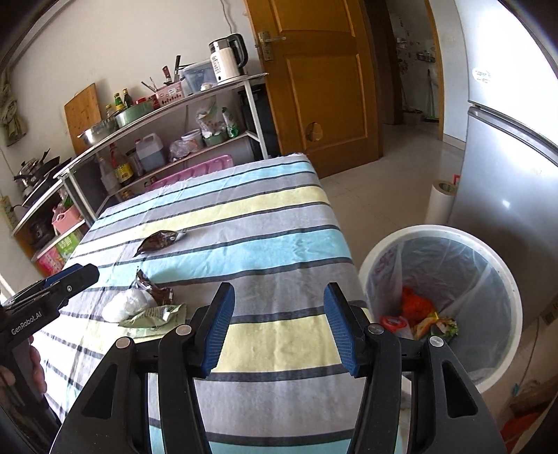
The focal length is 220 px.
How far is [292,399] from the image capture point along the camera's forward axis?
11.4 centimetres

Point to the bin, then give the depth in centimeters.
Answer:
[443, 300], 28.6 centimeters

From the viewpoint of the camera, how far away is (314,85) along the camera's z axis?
3.250 feet

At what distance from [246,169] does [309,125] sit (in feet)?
2.994

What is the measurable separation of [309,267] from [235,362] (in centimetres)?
11.0

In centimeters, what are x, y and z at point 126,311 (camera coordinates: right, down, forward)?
(-16.3, 8.3, 17.9)

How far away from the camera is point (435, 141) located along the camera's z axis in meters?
1.664

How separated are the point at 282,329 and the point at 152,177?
134.3 centimetres

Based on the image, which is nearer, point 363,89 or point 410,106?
point 363,89

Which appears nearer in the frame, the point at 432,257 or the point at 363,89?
the point at 432,257

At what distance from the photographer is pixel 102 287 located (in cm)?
23.8

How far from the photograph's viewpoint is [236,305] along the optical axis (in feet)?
0.603

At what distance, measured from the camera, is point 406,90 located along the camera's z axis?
207.6cm

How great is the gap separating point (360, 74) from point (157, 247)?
1457 mm

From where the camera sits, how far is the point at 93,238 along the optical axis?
1.223 feet

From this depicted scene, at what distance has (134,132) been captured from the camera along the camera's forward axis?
1011 millimetres

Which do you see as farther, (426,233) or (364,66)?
(364,66)

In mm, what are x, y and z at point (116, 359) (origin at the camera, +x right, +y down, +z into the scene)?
(-58, 45, 51)
